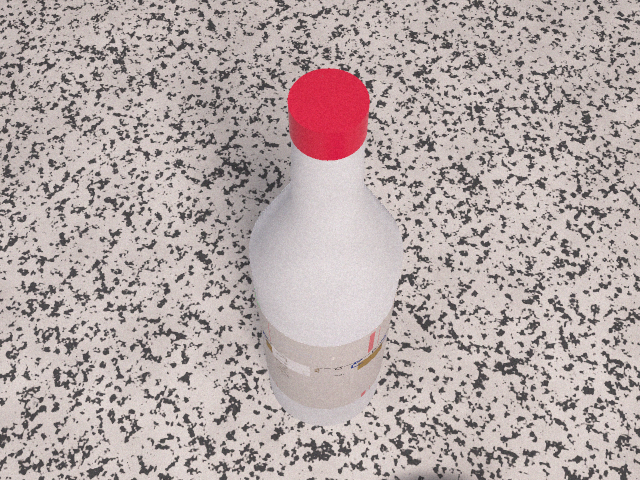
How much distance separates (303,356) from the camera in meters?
0.422

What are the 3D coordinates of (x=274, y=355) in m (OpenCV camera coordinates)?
(-0.026, 0.066, 0.453)

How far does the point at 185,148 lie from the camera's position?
644 mm

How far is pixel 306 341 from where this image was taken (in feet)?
1.316

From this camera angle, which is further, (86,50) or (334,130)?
(86,50)

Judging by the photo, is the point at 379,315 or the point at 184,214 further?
the point at 184,214

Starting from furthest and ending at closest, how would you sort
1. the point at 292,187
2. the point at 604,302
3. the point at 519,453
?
the point at 604,302
the point at 519,453
the point at 292,187

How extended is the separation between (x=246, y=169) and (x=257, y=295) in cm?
24.6

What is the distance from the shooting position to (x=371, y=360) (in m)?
0.454

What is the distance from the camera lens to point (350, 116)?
0.286 metres

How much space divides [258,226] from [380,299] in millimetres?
68

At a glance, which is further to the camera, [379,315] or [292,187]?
[379,315]

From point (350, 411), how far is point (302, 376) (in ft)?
0.270

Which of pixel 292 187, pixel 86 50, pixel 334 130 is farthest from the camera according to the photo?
pixel 86 50

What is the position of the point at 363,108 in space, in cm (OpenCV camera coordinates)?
(1.6, -4.8, 28.7)

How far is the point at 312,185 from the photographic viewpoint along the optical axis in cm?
31.5

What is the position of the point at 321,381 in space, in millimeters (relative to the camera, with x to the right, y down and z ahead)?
(1, 81, 453)

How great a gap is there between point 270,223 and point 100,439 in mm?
251

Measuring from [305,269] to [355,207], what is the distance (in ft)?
0.130

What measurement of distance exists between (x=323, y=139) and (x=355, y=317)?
11.8 cm

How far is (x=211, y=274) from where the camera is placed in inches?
23.22

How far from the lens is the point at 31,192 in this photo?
624 millimetres

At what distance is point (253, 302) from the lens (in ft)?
1.900
